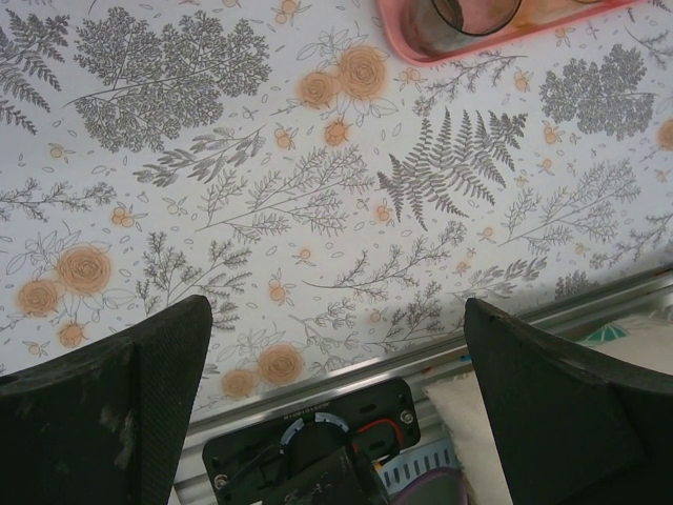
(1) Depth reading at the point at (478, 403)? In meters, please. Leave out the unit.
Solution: 0.292
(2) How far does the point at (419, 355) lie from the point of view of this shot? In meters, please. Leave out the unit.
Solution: 0.399
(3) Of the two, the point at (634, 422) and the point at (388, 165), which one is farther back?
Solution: point at (388, 165)
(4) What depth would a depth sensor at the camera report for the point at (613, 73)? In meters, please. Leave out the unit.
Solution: 0.399
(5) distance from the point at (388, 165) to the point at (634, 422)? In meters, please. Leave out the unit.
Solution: 0.317
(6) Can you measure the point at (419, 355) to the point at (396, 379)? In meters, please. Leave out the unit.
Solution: 0.032
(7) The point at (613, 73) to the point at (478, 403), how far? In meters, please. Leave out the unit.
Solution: 0.347
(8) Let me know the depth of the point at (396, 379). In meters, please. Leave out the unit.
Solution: 0.393
